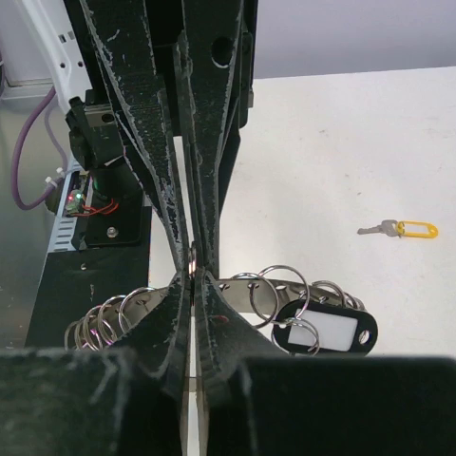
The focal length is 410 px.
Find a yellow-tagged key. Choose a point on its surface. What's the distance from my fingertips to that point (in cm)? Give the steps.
Where the fingertips would meet: pixel (194, 280), depth ~ 14.9 cm
Yellow-tagged key: pixel (429, 235), depth ~ 48.4 cm
Forward = object depth - fingertip depth = 48.4 - 14.9 = 33.5 cm
Right of the fingertips ~ 27.7 cm
Down from the fingertips ~ -1.4 cm
Total distance = sqrt(forward**2 + right**2 + down**2) = sqrt(33.5**2 + 27.7**2 + (-1.4)**2) = 43.5 cm
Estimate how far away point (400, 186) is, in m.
0.54
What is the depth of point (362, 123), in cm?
62.5
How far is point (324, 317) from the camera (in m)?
0.16
